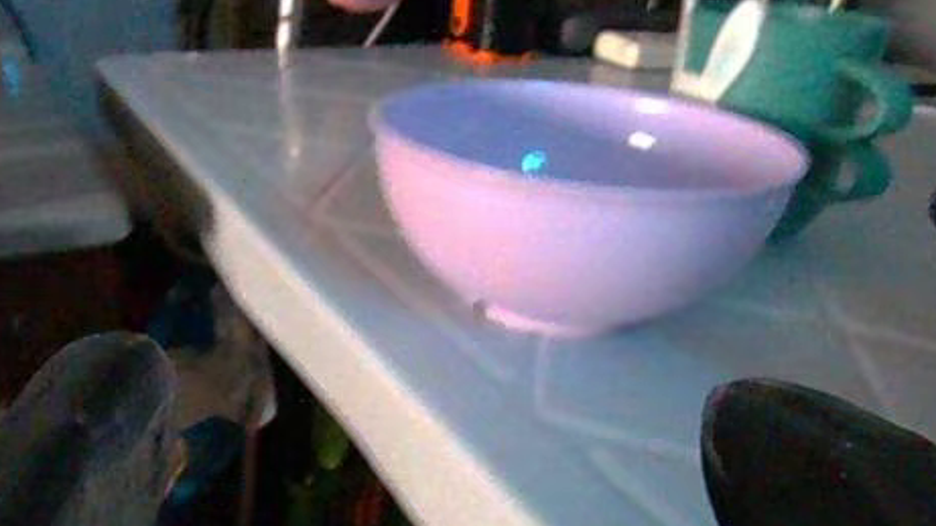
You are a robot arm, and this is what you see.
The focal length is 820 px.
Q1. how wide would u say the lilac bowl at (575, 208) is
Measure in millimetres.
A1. 119

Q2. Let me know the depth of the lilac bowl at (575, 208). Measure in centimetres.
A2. 22.0

